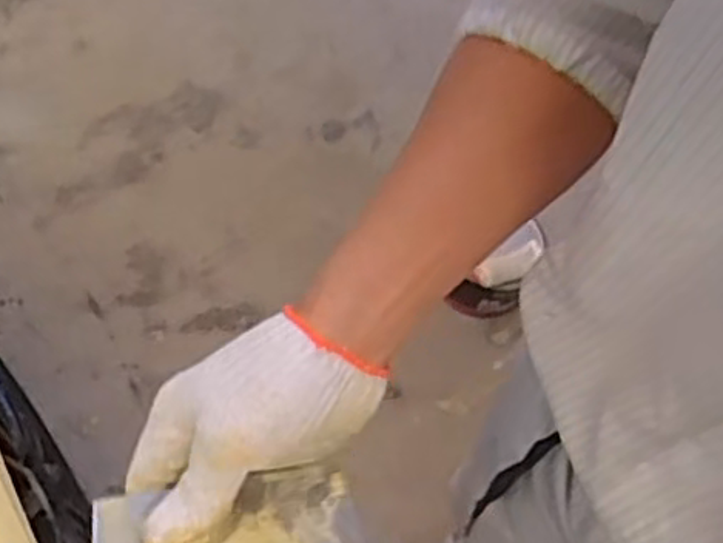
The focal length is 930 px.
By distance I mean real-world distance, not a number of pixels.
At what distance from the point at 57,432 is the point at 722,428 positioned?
123.7 centimetres

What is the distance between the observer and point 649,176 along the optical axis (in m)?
0.35

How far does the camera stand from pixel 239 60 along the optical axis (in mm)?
1754

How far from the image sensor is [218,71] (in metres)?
1.74

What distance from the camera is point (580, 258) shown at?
41.5 cm

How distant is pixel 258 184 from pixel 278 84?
21.7 centimetres

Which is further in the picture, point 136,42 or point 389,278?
point 136,42

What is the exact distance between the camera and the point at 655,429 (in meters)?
0.41

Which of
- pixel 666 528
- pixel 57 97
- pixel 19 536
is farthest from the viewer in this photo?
pixel 57 97

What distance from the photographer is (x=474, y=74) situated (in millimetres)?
452

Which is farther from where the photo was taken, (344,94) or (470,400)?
(344,94)

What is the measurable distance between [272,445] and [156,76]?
1.42m

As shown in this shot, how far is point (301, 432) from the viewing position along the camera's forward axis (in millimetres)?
437

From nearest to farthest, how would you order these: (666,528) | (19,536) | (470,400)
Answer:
1. (666,528)
2. (19,536)
3. (470,400)

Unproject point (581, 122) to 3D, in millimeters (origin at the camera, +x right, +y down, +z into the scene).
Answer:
(102, -71, 464)

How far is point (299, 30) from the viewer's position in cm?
180.9

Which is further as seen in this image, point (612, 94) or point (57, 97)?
point (57, 97)

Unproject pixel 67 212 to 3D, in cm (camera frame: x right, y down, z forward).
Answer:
(-52.6, -10.6, 161.3)

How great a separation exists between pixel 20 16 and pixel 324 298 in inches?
62.76

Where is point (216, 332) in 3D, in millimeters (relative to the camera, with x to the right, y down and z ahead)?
(-246, 103, 1569)

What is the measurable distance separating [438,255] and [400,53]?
1411 millimetres

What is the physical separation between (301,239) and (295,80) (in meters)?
0.33

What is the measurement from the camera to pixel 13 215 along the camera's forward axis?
1.59m
